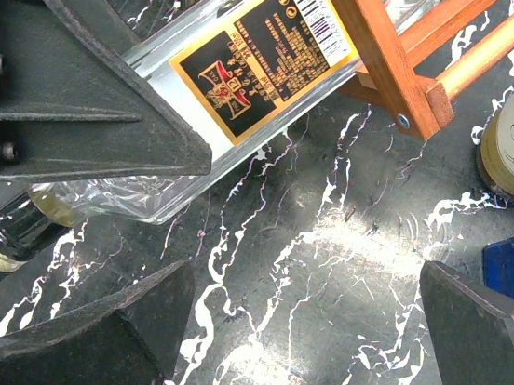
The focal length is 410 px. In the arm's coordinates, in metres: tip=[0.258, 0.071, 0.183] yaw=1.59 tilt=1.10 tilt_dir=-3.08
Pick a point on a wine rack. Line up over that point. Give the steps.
Wine rack: pixel (382, 63)
Spot straight below the gripper: (324, 289)
Offset right in the picture ~ 0.030 m
Offset up in the picture ~ 0.075 m
Picture right, in the arm's axes = (cos(yaw), sin(yaw)) = (cos(1.59), sin(1.59)) = (-0.019, 1.000)
Picture up, in the arm's axes = (-sin(yaw), cos(yaw)) = (-1.000, -0.019)
Move = offset right * picture right + offset up * picture up = 0.030 * (-0.019, 1.000) + 0.075 * (-1.000, -0.019) = (-0.076, 0.029) m
Goal = tip + move = (0.258, 0.071) + (-0.076, 0.029) = (0.182, 0.100) m
Length of the move = sqrt((-0.076)**2 + 0.029**2) = 0.081 m
Lined up before the move (within 0.02 m)? 0.081 >= 0.02, so no
